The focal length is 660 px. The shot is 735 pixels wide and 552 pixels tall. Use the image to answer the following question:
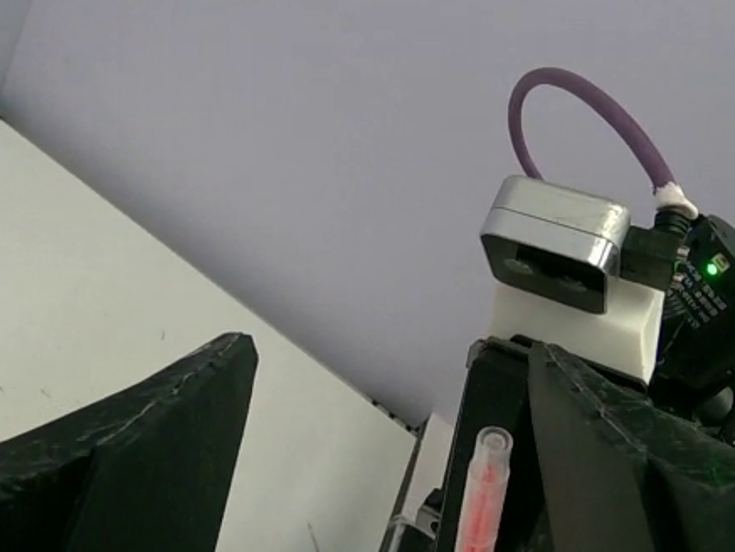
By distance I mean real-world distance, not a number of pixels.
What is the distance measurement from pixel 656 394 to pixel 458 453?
0.136 meters

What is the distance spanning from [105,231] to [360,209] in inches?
12.13

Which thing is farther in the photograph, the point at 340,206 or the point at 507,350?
the point at 340,206

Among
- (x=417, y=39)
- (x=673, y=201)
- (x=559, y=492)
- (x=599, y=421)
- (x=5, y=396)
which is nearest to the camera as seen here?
(x=599, y=421)

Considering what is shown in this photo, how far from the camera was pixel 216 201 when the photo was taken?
85.8cm

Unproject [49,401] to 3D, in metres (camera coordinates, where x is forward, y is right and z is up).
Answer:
(0.629, -0.293, -0.116)

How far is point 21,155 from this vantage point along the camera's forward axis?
0.818 metres

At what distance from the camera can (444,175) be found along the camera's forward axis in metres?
0.758

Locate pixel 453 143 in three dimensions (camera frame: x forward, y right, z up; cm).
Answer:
(73.6, 9.7, 14.8)

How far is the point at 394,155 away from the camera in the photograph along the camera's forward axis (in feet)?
2.503

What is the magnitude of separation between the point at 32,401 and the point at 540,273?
56.0cm

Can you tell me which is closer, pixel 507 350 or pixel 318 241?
pixel 507 350

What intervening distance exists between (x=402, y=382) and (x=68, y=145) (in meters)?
0.539

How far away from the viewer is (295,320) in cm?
90.6

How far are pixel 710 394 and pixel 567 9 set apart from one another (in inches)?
18.08

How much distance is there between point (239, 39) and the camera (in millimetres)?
753

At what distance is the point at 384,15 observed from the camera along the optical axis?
0.695 m

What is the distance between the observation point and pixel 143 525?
94 mm

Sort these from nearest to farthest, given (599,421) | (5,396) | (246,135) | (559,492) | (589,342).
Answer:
(599,421)
(559,492)
(589,342)
(5,396)
(246,135)

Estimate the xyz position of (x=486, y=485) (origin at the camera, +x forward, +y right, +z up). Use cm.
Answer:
(20.3, 3.7, -6.5)

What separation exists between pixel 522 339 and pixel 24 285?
0.619 meters

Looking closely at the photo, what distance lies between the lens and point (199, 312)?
0.813 m

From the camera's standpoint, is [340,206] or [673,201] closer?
[673,201]
